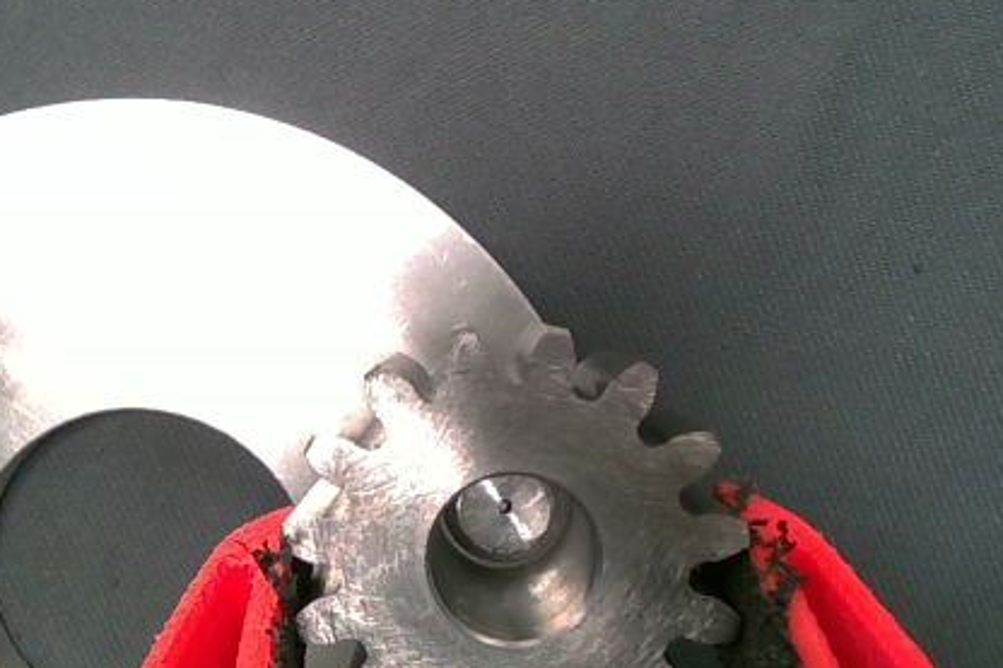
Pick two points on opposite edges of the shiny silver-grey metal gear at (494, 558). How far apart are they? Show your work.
Real span: about 3.7 cm
Opposite edges: (318, 582), (744, 526)
Apparent span = sqrt((744 - 318)^2 + (582 - 526)^2) = 430 px
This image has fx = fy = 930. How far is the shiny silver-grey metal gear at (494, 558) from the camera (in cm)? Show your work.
Distance = focal length * real span / apparent span = 930 * 3.7 / 430 = 8.0 cm
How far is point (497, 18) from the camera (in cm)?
13.7
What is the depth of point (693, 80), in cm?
13.7
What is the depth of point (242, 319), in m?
0.133
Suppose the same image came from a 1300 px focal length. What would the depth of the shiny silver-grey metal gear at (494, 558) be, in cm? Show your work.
Distance = focal length * real span / apparent span = 1300 * 3.7 / 430 = 11.2 cm
